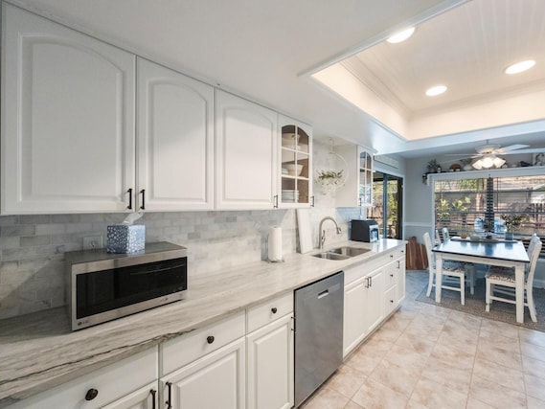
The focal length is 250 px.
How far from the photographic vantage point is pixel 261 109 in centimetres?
194

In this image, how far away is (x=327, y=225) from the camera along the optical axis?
3150 mm

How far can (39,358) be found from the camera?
2.98 ft

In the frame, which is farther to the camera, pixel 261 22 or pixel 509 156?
pixel 509 156

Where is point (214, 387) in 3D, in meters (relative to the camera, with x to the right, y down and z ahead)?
(-0.29, 0.91, 1.26)

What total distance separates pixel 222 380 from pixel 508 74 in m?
3.15

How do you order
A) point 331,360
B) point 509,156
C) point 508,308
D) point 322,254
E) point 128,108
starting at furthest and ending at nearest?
point 509,156 > point 508,308 > point 322,254 > point 331,360 > point 128,108

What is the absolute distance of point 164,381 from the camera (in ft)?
3.56

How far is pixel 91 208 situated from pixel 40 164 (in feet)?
0.81

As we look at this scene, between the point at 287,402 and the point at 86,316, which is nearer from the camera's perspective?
the point at 86,316

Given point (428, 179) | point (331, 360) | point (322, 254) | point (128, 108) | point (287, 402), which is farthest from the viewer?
point (428, 179)

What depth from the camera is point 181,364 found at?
114cm

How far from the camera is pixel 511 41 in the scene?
5.38 feet

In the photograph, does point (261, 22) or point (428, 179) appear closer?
point (261, 22)

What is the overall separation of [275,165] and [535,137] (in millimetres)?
4789

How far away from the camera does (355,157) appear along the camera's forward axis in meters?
3.18

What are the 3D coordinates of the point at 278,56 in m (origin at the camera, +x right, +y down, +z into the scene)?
(0.04, -0.81, 1.38)

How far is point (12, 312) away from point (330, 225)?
281 centimetres

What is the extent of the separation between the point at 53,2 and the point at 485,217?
6.44 m

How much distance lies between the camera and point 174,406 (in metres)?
1.12

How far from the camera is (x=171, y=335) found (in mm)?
1075

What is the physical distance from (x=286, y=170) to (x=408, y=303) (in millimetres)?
2894

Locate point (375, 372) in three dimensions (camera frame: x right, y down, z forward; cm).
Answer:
(90, 146, 213)
